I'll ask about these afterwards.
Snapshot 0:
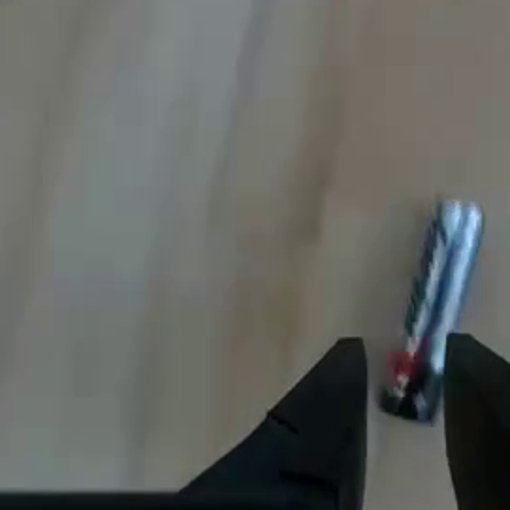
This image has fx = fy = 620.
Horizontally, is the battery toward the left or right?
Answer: right
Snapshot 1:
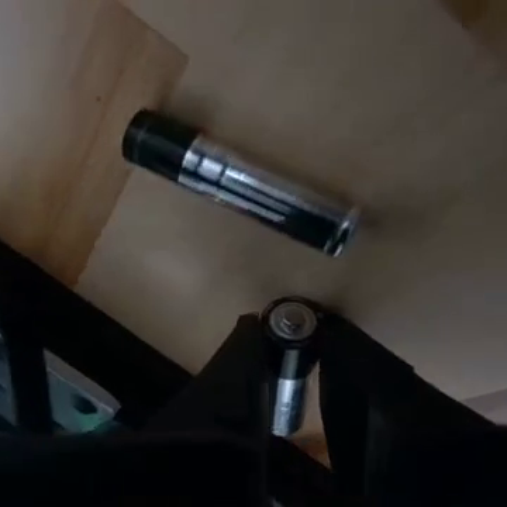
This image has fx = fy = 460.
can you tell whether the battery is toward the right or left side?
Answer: left
